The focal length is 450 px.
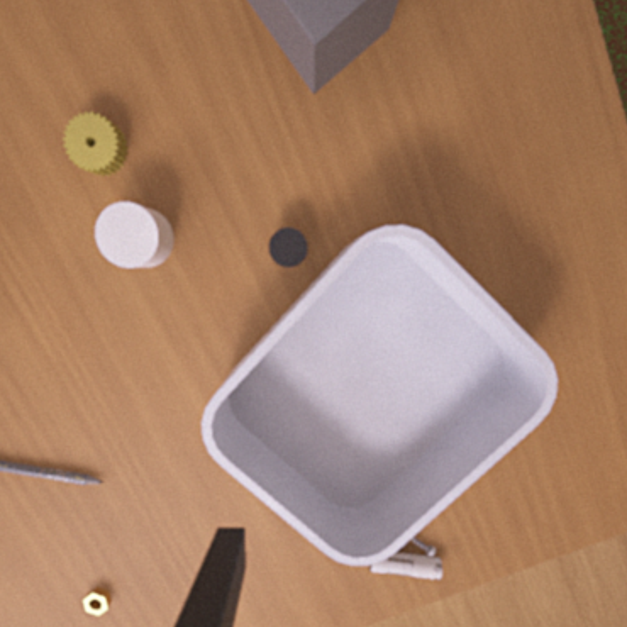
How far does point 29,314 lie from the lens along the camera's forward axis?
0.297 metres

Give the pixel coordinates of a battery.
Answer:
(410, 566)

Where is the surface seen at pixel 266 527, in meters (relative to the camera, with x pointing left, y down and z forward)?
(0.034, 0.158, 0.313)

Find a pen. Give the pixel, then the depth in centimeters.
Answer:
(19,468), 30.1 centimeters

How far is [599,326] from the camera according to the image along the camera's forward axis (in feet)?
0.984

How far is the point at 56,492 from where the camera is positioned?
0.310 metres

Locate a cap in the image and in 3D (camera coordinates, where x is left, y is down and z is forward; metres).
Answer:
[288,246], at (0.015, -0.037, 0.274)

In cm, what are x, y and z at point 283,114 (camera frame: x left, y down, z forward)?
(1.8, -11.6, 28.6)

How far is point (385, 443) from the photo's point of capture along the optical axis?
11.97 inches

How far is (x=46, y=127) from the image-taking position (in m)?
0.285

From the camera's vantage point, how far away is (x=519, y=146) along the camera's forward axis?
11.37 inches

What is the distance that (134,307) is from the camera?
297 millimetres

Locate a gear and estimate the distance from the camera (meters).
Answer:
(95,144), 0.271 meters

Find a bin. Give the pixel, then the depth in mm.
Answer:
(378,397), 301 mm

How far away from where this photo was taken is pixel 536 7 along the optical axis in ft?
0.923

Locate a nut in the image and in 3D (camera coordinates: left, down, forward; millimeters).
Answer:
(97, 605), at (164, 223, 315)
